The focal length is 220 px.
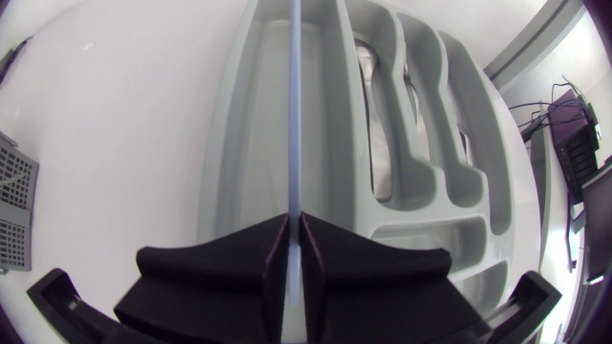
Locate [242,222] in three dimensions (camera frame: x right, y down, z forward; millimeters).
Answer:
(-38, 43, 145)

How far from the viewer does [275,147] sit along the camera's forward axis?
16.9cm

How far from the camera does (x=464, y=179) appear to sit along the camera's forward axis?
15.7cm

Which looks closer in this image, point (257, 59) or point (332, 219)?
point (332, 219)

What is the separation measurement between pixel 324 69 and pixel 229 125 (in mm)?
119

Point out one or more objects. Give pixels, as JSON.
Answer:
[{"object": "basket", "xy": [11, 215]}, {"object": "thin light-blue utensil", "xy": [295, 115]}]

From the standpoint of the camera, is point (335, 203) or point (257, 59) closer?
point (335, 203)

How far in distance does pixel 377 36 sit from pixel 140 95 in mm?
267

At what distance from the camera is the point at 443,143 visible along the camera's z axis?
0.19 m

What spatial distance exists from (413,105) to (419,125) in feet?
0.08

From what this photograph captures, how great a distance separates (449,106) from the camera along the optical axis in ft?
0.63

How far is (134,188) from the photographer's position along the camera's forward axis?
0.14 m

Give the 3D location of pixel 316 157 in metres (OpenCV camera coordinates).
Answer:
(0.015, -0.003, 0.169)

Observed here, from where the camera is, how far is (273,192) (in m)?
0.16

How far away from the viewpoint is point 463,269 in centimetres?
11.6

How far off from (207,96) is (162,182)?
8.4 cm

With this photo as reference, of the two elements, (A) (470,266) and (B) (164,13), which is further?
(B) (164,13)

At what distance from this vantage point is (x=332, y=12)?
18.3cm
